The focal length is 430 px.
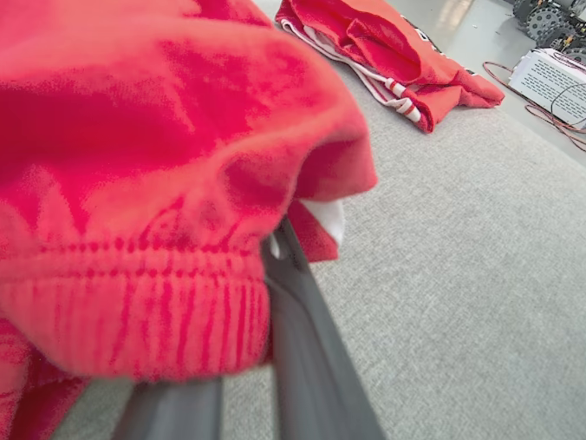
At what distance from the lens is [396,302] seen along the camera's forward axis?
0.668 feet

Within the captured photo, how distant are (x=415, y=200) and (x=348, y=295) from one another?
0.10 m

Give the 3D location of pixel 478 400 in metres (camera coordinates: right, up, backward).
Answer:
(0.075, -0.074, -0.191)

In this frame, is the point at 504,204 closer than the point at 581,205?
Yes

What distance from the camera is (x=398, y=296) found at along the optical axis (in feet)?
0.68

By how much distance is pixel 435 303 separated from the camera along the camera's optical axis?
215 mm

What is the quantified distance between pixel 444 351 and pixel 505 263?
0.09 m

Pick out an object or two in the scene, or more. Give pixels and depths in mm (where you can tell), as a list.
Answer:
- ribbed red garment (66, 147)
- white box (564, 85): 1584 mm

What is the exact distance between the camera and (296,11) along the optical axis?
0.39 m

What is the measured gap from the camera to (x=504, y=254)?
0.887ft

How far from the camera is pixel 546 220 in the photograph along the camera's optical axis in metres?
0.33

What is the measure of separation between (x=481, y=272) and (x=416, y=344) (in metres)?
0.08

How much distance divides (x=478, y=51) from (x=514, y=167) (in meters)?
2.08

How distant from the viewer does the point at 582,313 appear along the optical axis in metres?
0.27

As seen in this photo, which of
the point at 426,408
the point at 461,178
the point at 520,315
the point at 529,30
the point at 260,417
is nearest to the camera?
the point at 260,417

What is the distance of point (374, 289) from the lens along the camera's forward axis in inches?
7.95

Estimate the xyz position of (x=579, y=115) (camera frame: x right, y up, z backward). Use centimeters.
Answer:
(105.6, 39.0, -167.5)

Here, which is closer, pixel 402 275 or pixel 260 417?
pixel 260 417
